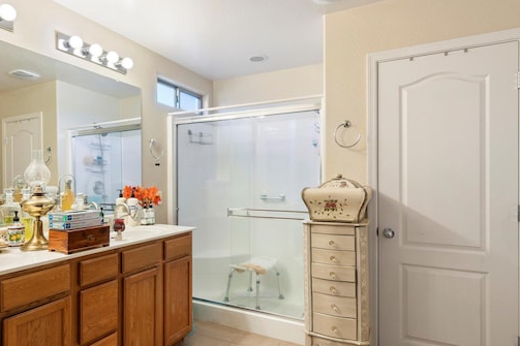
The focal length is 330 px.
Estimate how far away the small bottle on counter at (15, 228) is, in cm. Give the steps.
Edges: (16, 210), (16, 246)
Physical size ≈ 19.6 cm
Apparent size = 246 - 210 = 36 px
Depth = focal length × physical size / apparent size = 330 × 19.6 / 36 = 179.7 cm
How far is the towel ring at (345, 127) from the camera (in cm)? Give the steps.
Edges: (337, 124), (355, 146)
Physical size ≈ 19.1 cm
Apparent size = √((355 - 337)² + (146 - 124)²) = 28 px
Depth = focal length × physical size / apparent size = 330 × 19.1 / 28 = 225.1 cm
